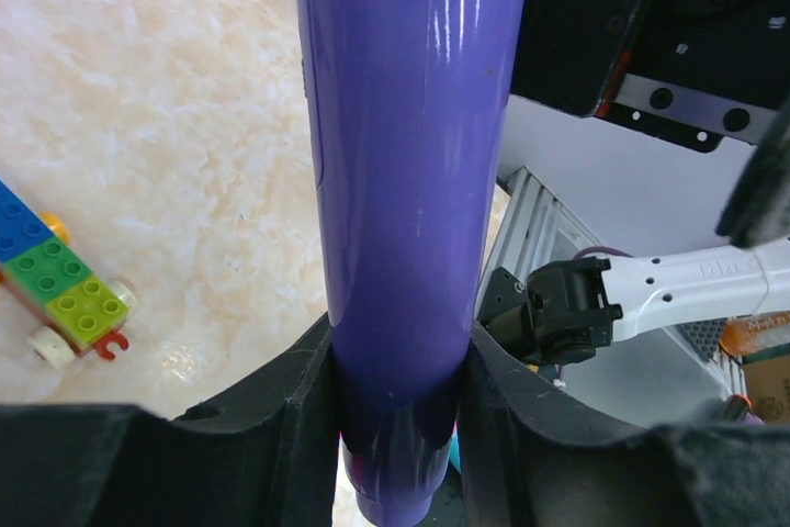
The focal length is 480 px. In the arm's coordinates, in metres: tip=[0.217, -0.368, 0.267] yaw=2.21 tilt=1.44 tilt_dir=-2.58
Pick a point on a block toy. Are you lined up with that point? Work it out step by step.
Block toy: pixel (15, 255)
Where the gripper would land, going straight down: (204, 449)
Gap right in the image ≈ -0.138 m
Gap up in the image ≈ 0.085 m
Image right, in the arm's axes = (cos(yaw), sin(yaw)) = (cos(2.21), sin(2.21)) = (-0.597, 0.803)
Image up, in the arm's axes = (-sin(yaw), cos(yaw)) = (-0.803, -0.597)
Move = gap right × image right + gap up × image up = -0.138 × (-0.597, 0.803) + 0.085 × (-0.803, -0.597) = (0.014, -0.162) m
New position = tip + move = (0.217, -0.368) + (0.014, -0.162) = (0.231, -0.530) m
Length of the move = √(0.014² + (-0.162)²) = 0.163 m
Lined up (within 0.02 m)? 0.163 ≥ 0.02, so no
